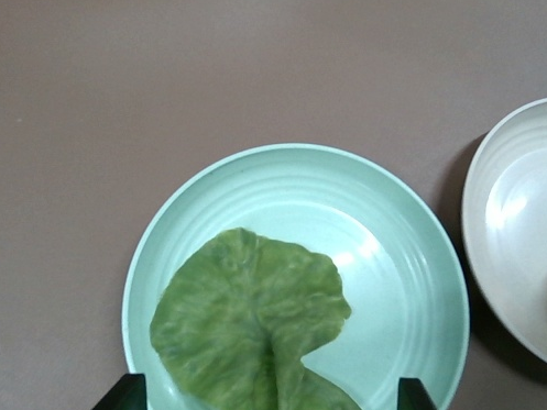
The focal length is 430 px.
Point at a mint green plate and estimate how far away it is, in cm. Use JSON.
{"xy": [321, 198], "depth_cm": 28.3}
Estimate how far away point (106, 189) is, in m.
0.271
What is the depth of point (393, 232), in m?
0.279
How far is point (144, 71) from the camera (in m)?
0.291
